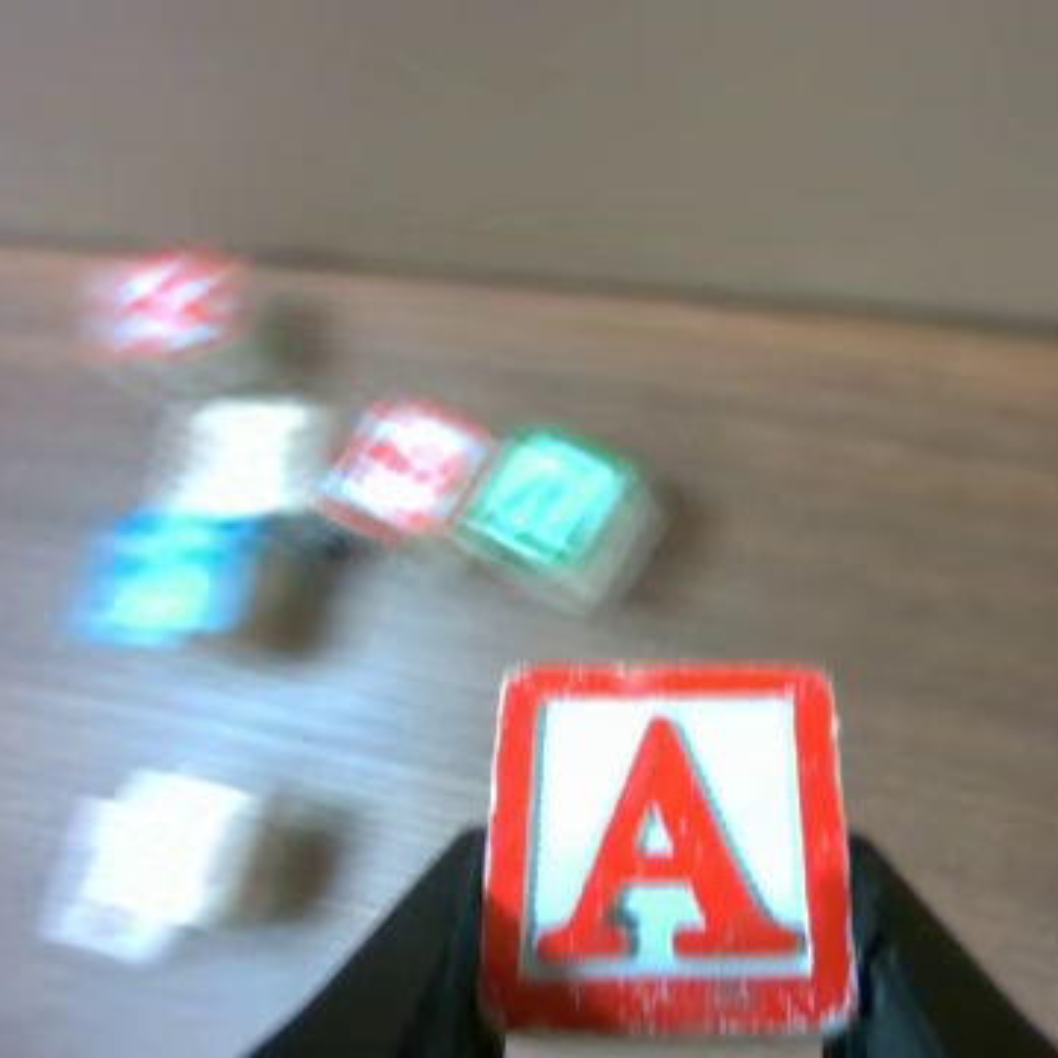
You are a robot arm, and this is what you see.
Input: Picture a shutter sliding down over the image from the top. Which gets covered first: the red-faced cube seen at 668,833 or the bird-marked cube seen at 556,518?
Output: The bird-marked cube.
Input: If a robot cleared objects in order of distance from the camera, farthest first, would the red-faced cube seen at 668,833 be cleared before the bird-marked cube seen at 556,518?
Output: No.
Input: If a printer prints this photo starting from its top edge, which of the bird-marked cube seen at 556,518 or the red-faced cube seen at 668,833 gets printed first?
Output: The bird-marked cube.
